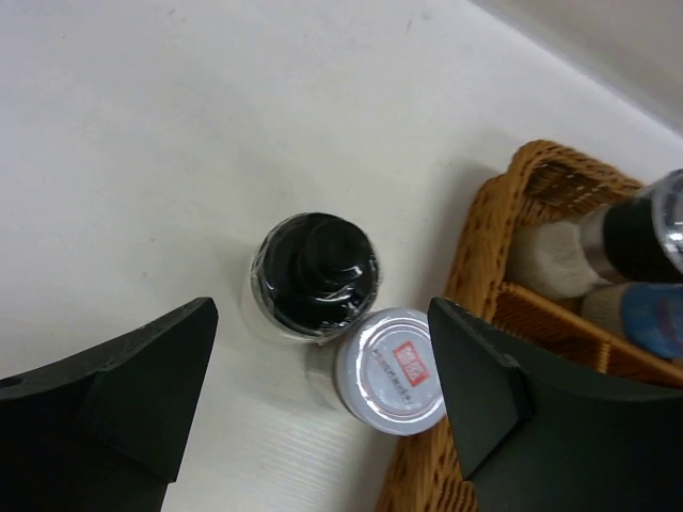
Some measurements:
What is the remaining forward travel for the fingers to reach the black-capped bottle near x=315, y=275 in mm? Roughly is fine. Leave out the unit.
16
Depth reading at the red-labelled jar near x=390, y=370 in mm? Roughly is fine. Leave out the unit.
201
Left or right of the gripper: the red-labelled jar near x=390, y=370?
right
How far left/right must the TCP travel to sit in line with the black-capped bottle near x=315, y=275 in mm? Roughly is fine. Leave out the unit. Use signs: + is right.
-2
